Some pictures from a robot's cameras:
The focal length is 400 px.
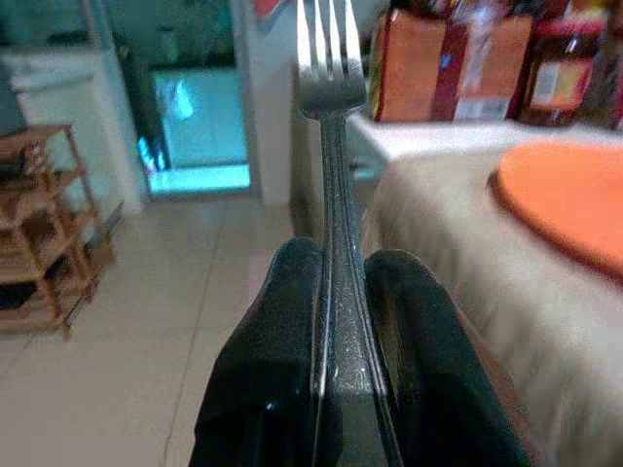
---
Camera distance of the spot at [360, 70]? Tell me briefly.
Maybe 131 millimetres.
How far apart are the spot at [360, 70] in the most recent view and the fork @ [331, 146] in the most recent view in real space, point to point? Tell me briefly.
Looks like 35 millimetres.
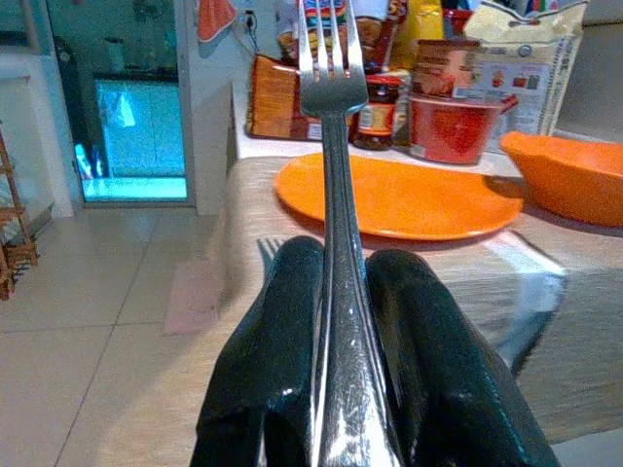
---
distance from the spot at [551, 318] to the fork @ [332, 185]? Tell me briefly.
approx 253 millimetres
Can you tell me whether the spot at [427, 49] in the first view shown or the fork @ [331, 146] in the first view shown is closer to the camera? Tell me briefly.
Pretty sure it's the fork @ [331, 146] in the first view shown.
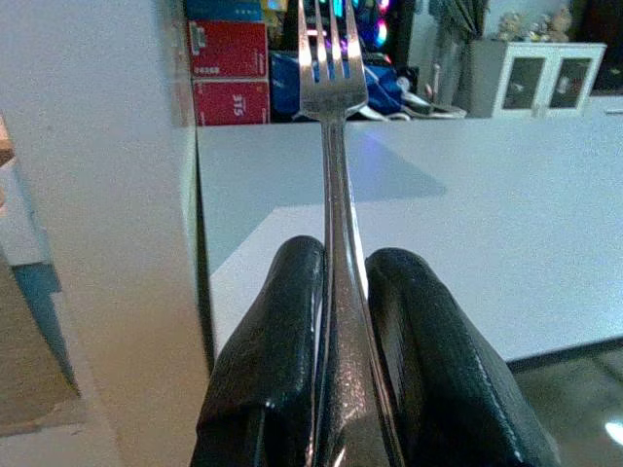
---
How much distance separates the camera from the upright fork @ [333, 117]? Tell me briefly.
Close to 133 millimetres.
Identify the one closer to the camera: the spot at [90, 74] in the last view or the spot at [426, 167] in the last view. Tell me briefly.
Closer: the spot at [90, 74] in the last view
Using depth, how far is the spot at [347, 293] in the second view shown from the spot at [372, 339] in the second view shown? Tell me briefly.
I'd say 12 millimetres.
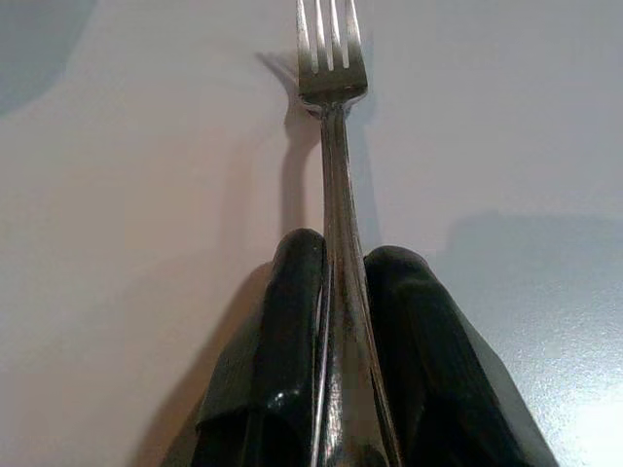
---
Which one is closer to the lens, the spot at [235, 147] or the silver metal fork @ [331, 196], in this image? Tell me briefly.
The silver metal fork @ [331, 196], it seems.
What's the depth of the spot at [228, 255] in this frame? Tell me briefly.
Looks like 115 millimetres.
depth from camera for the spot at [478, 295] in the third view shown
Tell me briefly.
I'd say 325 millimetres.
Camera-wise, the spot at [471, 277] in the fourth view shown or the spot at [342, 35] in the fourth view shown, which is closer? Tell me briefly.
The spot at [471, 277] in the fourth view shown is nearer the lens.
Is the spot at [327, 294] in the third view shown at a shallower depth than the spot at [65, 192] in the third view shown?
yes
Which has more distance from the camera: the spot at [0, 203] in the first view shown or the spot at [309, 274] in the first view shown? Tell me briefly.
My answer is the spot at [0, 203] in the first view shown.
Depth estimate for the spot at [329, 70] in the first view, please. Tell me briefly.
I'd estimate 132 millimetres.
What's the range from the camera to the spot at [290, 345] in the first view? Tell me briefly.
It's about 62 millimetres away.
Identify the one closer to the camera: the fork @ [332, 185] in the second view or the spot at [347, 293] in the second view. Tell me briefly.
The spot at [347, 293] in the second view is closer to the camera.
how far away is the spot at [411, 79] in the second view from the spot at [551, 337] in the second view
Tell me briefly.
Close to 450 millimetres.
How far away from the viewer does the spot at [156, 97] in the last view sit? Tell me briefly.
About 149 millimetres from the camera.
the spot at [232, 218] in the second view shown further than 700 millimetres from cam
no
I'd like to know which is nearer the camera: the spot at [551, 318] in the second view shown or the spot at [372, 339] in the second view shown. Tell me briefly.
The nearer one is the spot at [372, 339] in the second view shown.
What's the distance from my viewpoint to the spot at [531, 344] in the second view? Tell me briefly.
302 millimetres.
